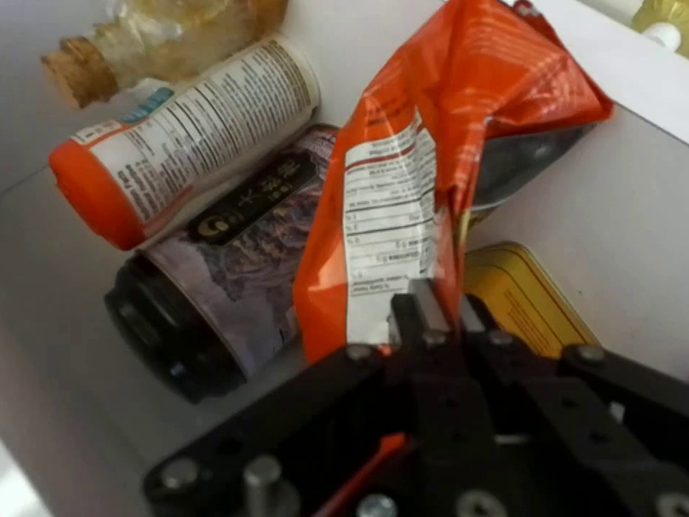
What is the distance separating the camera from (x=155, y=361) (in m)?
0.27

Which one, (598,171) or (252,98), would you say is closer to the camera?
(598,171)

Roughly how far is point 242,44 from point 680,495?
0.926 feet

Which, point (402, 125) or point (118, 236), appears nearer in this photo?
point (402, 125)

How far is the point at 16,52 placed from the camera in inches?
13.75

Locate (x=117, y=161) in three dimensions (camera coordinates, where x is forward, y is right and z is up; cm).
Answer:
(26.0, -11.3, 4.8)

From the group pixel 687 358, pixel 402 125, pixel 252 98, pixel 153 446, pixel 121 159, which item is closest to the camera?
pixel 402 125

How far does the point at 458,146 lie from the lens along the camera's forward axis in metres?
0.14

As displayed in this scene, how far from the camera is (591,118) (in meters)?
0.16

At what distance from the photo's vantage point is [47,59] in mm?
236

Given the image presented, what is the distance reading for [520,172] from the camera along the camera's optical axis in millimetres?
169

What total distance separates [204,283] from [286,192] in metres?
0.07

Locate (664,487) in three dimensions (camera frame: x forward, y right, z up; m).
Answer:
(0.076, 0.046, -0.033)

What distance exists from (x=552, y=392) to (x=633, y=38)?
0.16m

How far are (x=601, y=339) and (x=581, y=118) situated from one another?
0.427 feet

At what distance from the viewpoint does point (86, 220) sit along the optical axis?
0.903 feet

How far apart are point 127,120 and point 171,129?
0.083ft

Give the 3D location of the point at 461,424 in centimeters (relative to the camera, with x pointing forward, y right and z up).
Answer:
(9.2, 2.0, -2.9)

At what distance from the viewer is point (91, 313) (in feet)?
1.21

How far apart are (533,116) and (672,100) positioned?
6.9 centimetres

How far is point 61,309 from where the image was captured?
1.220 ft

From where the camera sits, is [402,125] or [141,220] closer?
[402,125]

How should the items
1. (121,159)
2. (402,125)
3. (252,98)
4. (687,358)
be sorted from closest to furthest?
(402,125) < (687,358) < (121,159) < (252,98)
